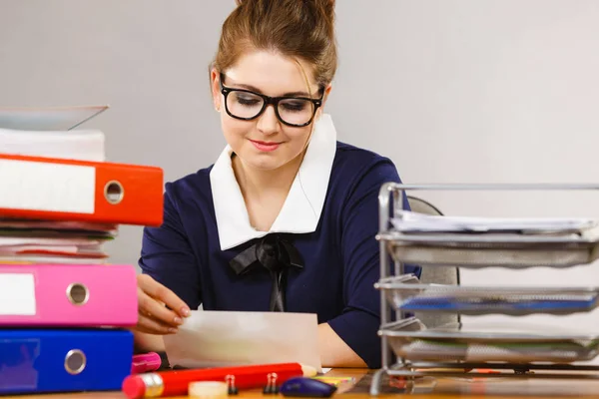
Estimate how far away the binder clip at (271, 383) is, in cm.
162.4
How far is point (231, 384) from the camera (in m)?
1.612
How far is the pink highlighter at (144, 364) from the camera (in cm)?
189.1
